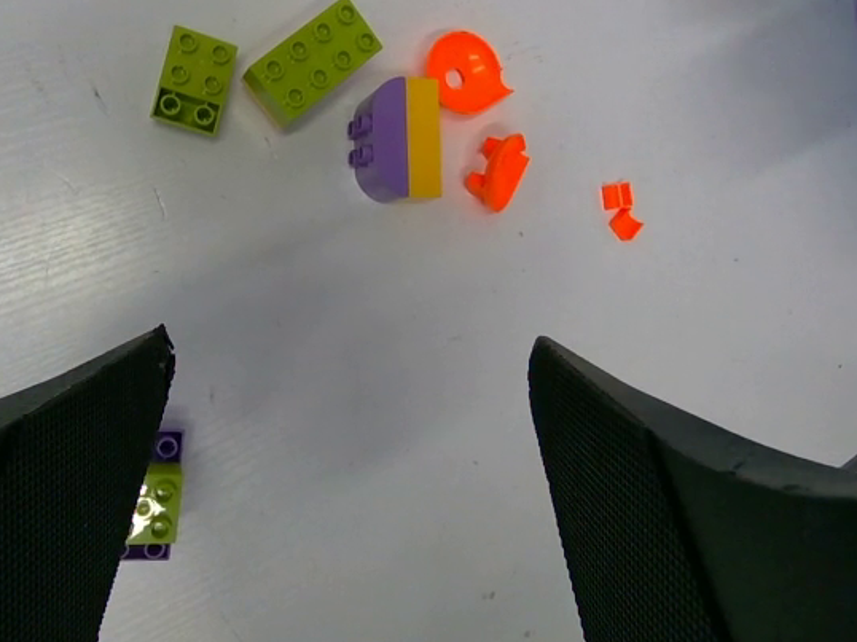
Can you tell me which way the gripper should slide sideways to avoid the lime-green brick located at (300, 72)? right
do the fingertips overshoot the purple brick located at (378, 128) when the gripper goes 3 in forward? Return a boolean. false
